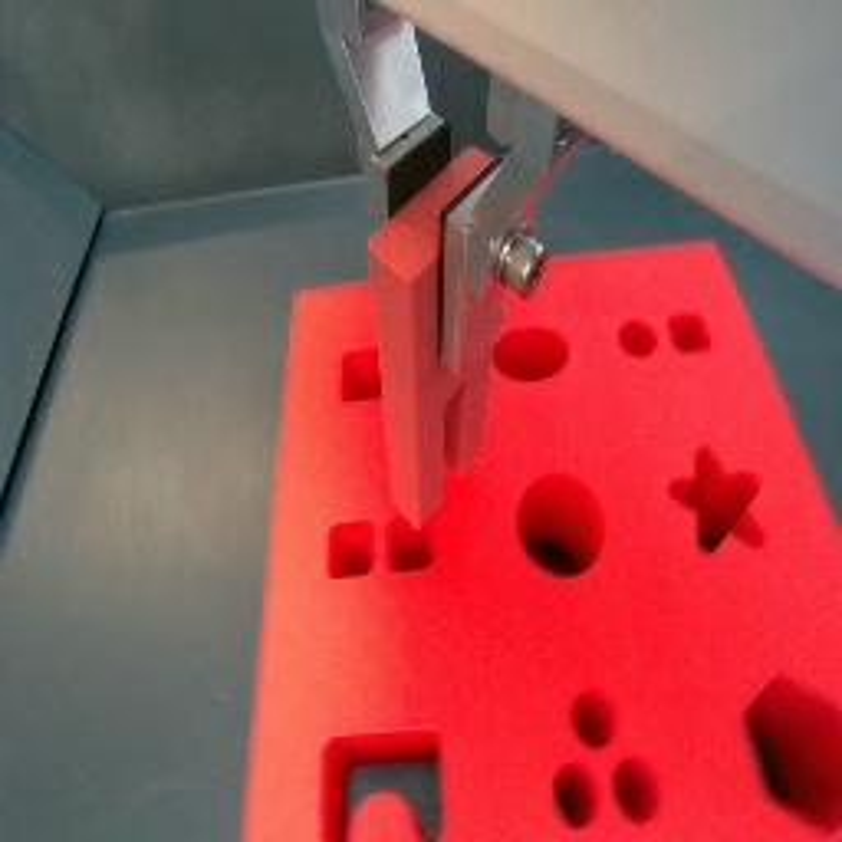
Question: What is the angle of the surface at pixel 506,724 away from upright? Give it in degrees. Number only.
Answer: 90

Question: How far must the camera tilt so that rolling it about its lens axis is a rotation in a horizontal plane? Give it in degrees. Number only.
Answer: 34

